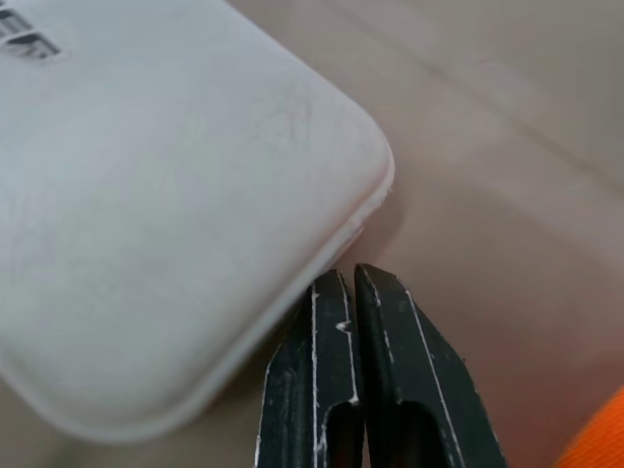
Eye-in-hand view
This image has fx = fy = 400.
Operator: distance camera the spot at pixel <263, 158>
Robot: 0.089 metres
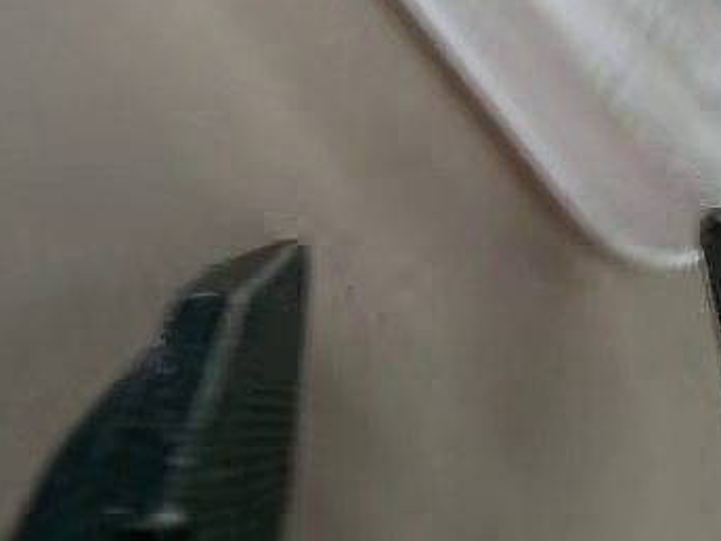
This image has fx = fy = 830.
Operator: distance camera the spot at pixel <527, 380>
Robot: 0.118 metres
